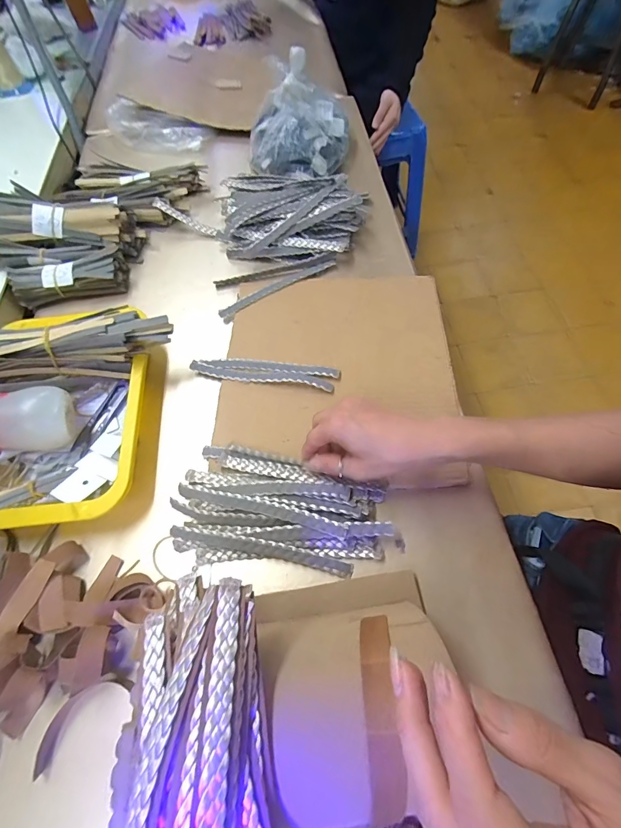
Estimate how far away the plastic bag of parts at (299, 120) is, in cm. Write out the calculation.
Edge pixels: (297, 45), (297, 175)
True size ≈ 20.4 cm
Size in the image = 175 − 45 = 130 px
Focal length ≈ 380 px
Distance = focal length × true size / size in the image = 380 × 20.4 / 130 = 59.6 cm
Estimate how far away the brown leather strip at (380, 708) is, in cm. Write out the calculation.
Edge pixels: (376, 615), (390, 822)
True size ≈ 13.1 cm
Size in the image = √((390 − 376)² + (822 − 615)²) = 207 px
Distance = focal length × true size / size in the image = 380 × 13.1 / 207 = 24.0 cm
